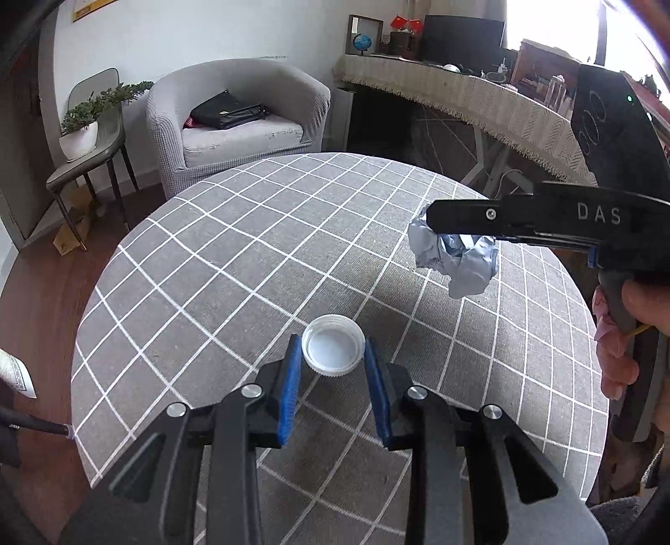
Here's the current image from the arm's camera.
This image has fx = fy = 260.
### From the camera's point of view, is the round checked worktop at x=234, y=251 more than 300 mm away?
no

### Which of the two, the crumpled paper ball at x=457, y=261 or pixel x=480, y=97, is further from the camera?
pixel x=480, y=97

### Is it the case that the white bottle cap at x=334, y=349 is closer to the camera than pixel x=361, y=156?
yes

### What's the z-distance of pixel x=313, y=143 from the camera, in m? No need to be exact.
0.97 m

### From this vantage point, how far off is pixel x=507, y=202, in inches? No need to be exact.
4 in

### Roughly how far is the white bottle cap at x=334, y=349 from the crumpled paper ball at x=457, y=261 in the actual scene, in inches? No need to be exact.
3 in

